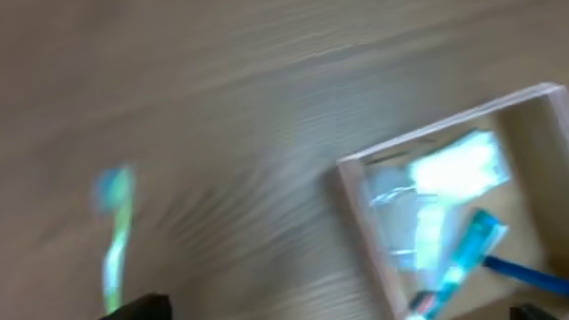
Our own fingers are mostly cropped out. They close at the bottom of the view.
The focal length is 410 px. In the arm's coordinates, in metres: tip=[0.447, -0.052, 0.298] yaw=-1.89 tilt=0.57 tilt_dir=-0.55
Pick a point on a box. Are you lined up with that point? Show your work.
Box: pixel (562, 240)
Where the gripper would land: (290, 238)
Offset right in the picture: about 0.255 m
Offset up in the picture: about -0.001 m
Picture right, in the arm's axes = (cos(yaw), sin(yaw)) = (cos(-1.89), sin(-1.89)) = (-0.314, -0.949)
Picture up, in the arm's axes = (-sin(yaw), cos(yaw)) = (0.949, -0.314)
Move = offset right * picture right + offset up * picture up = 0.255 * (-0.314, -0.949) + (-0.001) * (0.949, -0.314) = (-0.081, -0.242) m
Target = tip + move = (0.447, -0.052) + (-0.081, -0.242) = (0.366, -0.294) m
Length of the move = sqrt((-0.081)^2 + (-0.242)^2) = 0.255 m
Lined up (within 0.02 m)? 0.255 >= 0.02, so no
